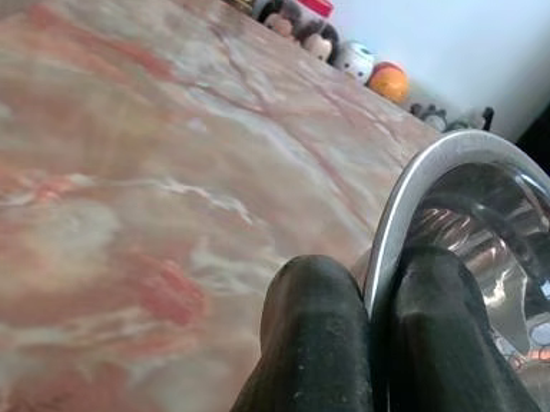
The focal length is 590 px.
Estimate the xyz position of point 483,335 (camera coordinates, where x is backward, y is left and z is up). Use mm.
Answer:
(-70, -26, -16)

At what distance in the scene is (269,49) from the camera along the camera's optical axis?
0.769 meters

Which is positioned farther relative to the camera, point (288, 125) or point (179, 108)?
point (288, 125)

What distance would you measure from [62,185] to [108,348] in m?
0.109

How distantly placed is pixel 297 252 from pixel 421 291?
28.5 cm

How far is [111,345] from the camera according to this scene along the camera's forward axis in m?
0.234

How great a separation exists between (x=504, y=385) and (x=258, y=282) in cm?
26.2

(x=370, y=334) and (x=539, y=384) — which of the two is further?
(x=539, y=384)

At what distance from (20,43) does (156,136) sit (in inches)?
4.37

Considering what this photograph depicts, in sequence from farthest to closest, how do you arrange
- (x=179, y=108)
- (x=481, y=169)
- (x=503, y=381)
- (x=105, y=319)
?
(x=179, y=108), (x=105, y=319), (x=481, y=169), (x=503, y=381)

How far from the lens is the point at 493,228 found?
0.564 ft

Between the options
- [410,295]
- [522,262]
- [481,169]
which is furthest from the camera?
[522,262]

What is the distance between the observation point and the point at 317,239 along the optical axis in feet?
1.298

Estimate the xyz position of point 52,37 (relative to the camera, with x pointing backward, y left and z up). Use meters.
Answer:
(-0.450, 0.161, 0.121)

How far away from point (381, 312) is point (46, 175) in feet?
0.847

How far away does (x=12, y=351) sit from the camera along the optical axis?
8.29 inches

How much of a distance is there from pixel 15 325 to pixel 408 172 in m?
0.173

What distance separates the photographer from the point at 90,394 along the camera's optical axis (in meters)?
0.210

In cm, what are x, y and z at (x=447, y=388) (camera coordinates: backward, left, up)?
(-6.1, -1.9, -2.0)

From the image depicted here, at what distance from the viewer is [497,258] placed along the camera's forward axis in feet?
0.582

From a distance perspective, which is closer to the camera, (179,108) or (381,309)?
(381,309)

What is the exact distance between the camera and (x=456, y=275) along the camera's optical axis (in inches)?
3.46

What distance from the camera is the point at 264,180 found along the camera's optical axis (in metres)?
0.430
